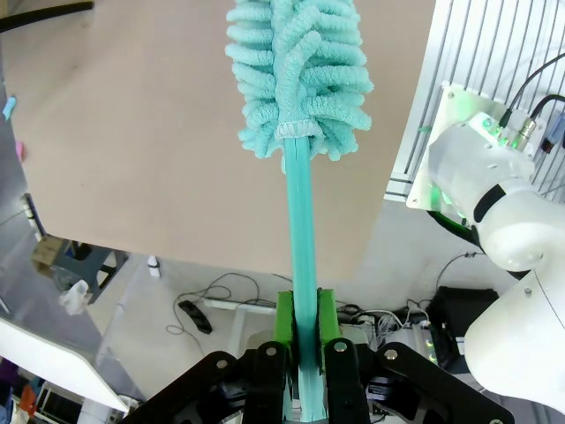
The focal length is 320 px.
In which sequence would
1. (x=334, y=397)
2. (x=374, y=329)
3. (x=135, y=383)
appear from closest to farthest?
(x=334, y=397) → (x=374, y=329) → (x=135, y=383)

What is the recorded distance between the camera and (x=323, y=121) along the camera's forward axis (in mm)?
122

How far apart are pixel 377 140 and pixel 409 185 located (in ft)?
0.724

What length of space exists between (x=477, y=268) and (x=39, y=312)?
3268mm

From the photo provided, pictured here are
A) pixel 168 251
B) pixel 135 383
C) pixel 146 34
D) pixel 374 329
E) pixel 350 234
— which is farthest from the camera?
pixel 135 383

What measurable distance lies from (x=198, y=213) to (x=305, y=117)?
368mm

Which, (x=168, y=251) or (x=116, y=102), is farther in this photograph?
(x=168, y=251)

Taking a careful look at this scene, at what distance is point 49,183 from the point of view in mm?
439

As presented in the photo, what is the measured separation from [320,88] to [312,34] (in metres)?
0.022

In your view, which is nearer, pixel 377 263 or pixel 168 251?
pixel 168 251

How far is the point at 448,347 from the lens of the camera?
149.9 centimetres

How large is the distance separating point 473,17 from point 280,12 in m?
0.466

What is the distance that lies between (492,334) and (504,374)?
0.158 ft

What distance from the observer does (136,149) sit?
0.398 m

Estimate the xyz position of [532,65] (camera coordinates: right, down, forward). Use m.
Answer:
(0.433, -0.266, 0.394)

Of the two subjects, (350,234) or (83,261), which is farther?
(83,261)

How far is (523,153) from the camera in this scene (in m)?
0.431

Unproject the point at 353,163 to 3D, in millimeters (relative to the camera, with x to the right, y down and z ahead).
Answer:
(85, -68, 395)

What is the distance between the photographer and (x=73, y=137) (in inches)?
15.24

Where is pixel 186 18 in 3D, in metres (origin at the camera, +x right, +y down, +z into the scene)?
(-0.109, -0.220, 0.295)

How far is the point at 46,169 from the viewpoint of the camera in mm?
422

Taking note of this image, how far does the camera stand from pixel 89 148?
0.399m

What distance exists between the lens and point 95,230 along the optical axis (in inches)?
19.41
